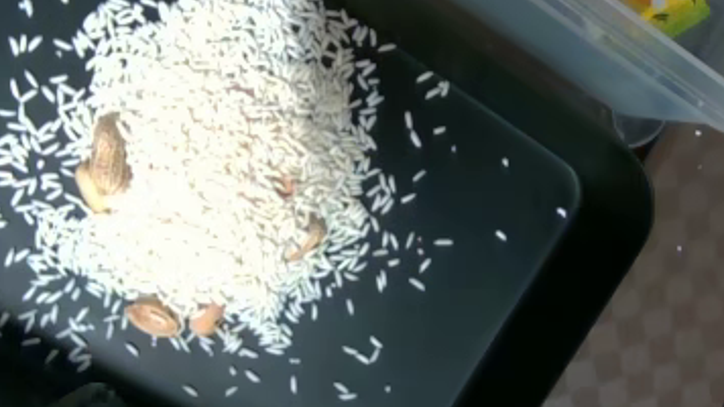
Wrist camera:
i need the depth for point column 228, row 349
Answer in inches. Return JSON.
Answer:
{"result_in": 10.1}
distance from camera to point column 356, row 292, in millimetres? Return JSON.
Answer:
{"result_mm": 257}
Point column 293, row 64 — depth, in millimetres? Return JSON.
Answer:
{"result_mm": 243}
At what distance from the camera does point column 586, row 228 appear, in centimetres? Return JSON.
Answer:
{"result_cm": 25.7}
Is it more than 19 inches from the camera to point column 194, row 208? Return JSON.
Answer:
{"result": false}
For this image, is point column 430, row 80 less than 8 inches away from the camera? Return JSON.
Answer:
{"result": false}
